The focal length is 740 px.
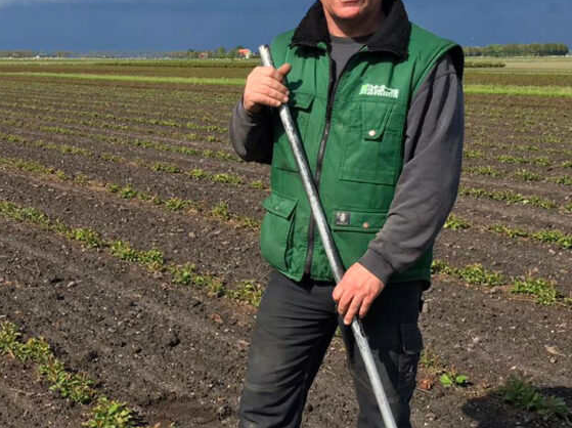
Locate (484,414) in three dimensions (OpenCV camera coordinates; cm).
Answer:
(146, 147, 531)

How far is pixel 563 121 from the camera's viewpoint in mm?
28010

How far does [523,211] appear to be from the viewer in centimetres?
1240

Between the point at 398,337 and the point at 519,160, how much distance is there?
51.2ft

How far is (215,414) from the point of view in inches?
209

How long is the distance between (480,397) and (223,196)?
8.72m

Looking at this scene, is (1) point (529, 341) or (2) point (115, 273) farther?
(2) point (115, 273)

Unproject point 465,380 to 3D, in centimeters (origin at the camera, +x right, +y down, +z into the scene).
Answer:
(142, 132, 576)

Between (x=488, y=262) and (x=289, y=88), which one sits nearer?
(x=289, y=88)

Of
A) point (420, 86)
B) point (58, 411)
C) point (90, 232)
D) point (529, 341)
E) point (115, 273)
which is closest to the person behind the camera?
point (420, 86)

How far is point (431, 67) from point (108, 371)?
4.14 metres

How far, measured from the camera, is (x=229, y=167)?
17368mm

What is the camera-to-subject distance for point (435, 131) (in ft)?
9.62

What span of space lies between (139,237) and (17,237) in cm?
168

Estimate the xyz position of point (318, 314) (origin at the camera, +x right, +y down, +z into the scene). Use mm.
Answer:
(144, 443, 3224)

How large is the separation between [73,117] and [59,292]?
75.8 feet

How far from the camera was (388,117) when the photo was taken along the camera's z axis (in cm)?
296

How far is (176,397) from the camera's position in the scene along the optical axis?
5.57 metres

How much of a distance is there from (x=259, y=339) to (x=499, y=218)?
925 centimetres

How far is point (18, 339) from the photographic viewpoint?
6660mm

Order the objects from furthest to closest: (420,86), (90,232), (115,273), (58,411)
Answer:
(90,232) > (115,273) > (58,411) > (420,86)

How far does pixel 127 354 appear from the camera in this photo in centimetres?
640

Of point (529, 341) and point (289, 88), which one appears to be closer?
point (289, 88)
